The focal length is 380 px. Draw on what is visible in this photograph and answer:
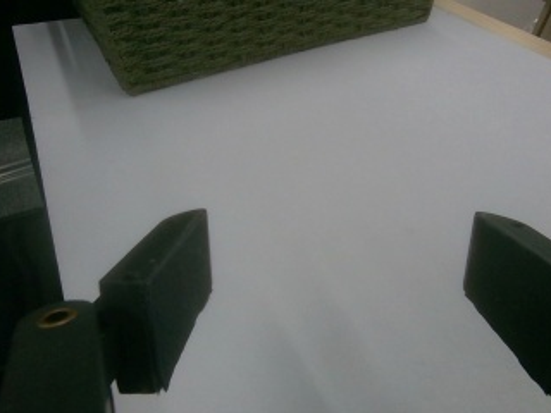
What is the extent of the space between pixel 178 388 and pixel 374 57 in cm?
35.6

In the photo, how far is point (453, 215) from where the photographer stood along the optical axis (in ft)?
0.783

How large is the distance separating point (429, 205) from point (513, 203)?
0.195 ft

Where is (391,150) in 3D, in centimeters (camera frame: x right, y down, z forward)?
(9.1, -4.4, 28.6)

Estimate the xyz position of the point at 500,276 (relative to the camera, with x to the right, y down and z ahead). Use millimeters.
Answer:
(52, 16, 83)

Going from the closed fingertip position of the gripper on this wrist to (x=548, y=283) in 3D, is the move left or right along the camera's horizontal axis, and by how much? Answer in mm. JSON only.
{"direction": "right", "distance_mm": 36}

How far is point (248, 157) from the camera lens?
0.933 ft

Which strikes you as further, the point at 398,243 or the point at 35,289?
the point at 35,289

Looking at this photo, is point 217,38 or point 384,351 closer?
point 384,351

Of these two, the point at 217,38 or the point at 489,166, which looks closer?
the point at 489,166

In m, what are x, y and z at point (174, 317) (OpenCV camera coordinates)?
(-0.021, 0.023, 0.079)

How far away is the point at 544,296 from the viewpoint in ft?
0.228

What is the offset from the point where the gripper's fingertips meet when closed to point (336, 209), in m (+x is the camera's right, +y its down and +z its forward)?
(0.023, -0.005, 0.134)

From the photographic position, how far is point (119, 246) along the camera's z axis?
23.1 cm

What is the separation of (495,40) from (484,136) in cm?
20.2

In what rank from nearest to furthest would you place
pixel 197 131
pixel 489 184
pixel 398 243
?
pixel 398 243 < pixel 489 184 < pixel 197 131

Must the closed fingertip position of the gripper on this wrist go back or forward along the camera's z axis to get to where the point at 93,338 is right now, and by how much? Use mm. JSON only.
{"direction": "back", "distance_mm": 49}

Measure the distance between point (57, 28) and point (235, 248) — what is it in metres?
0.381

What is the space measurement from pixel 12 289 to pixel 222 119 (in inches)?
7.53

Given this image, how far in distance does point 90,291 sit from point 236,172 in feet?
0.390

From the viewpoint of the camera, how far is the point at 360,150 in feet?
0.941

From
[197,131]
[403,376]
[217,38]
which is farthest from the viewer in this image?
[217,38]

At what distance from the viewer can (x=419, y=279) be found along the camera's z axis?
0.206m

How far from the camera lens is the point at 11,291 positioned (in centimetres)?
25.9

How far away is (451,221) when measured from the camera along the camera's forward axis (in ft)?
0.773

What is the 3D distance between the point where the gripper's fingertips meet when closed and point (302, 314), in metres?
0.098

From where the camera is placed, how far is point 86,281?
0.215 m
